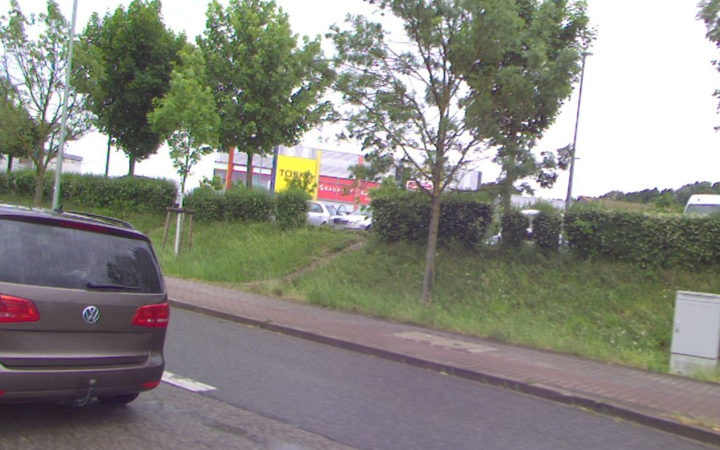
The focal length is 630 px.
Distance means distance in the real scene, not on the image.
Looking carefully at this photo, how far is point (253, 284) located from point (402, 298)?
398 centimetres

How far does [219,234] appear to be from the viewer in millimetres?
22995

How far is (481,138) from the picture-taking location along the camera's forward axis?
16459mm

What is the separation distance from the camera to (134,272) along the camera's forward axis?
18.5ft

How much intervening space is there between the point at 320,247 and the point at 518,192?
804 centimetres

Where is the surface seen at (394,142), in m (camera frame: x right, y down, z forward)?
(0.80, -1.77, 14.27)

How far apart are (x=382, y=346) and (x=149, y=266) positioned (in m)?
4.81

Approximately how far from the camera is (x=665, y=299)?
42.8ft

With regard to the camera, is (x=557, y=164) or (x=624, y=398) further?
(x=557, y=164)

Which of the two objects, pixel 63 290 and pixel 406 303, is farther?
pixel 406 303

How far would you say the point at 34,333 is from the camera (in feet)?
14.0

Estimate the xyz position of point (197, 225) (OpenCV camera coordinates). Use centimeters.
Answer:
(-591, 6, 2464)

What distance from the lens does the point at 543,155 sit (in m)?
14.5

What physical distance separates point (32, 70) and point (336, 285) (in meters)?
16.3

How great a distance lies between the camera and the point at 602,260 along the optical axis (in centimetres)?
1518

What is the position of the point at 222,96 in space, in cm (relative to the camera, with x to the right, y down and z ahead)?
(-478, -436, 2395)

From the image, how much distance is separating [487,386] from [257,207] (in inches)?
643

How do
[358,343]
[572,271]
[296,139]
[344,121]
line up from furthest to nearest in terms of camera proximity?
[296,139], [572,271], [344,121], [358,343]

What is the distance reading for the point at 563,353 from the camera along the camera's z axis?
10.9 metres

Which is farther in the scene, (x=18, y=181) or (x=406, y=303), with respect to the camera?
(x=18, y=181)

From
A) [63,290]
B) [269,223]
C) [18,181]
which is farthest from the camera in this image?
[18,181]

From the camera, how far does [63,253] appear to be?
508 cm

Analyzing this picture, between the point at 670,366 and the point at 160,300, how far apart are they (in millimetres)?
9011
